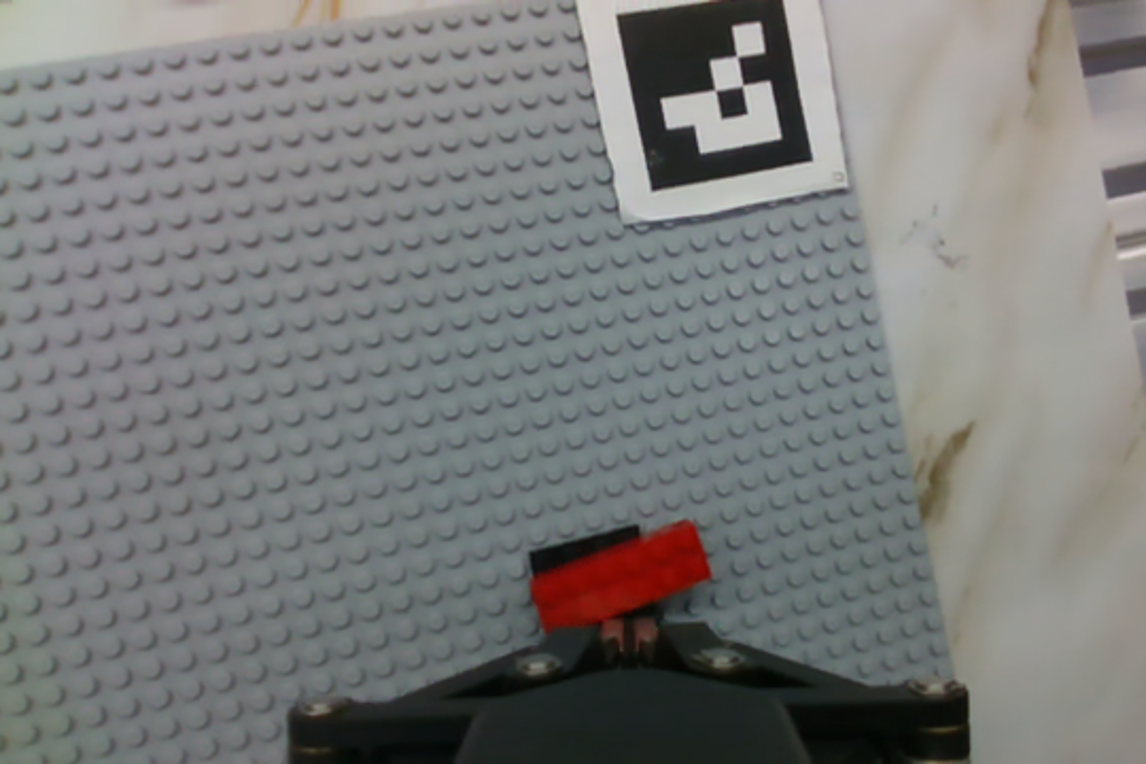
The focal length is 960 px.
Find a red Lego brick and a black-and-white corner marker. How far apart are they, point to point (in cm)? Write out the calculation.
Red Lego brick: at (605, 584), depth ≈ 26.1 cm
Black-and-white corner marker: at (709, 66), depth ≈ 27.8 cm
Difference across the image ≈ 14.9 cm
Depth difference = 27.8 - 26.1 = 1.7 cm
Straight-line distance = sqrt(difference across the image^2 + depth difference^2) = sqrt(14.9^2 + 1.7^2) = 15.0 cm
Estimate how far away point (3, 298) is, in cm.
24.1
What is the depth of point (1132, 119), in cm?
31.5
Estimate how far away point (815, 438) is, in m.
0.289
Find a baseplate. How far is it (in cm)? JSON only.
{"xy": [351, 372], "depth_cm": 25.8}
